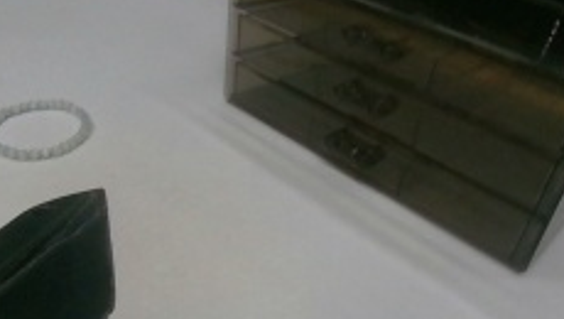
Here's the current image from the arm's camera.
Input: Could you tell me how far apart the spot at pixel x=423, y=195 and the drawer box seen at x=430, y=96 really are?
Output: 57mm.
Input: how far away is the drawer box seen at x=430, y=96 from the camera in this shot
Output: 273mm.
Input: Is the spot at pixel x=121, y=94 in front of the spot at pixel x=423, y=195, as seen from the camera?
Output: No.
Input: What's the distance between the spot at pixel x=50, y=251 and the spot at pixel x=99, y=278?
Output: 13mm.
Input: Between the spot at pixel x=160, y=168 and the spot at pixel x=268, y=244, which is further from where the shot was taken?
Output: The spot at pixel x=160, y=168.
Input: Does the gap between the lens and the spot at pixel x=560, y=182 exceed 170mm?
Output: Yes.
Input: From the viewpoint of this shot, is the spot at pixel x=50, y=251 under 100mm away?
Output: Yes.
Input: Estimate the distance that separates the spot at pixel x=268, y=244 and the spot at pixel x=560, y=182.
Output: 143mm.
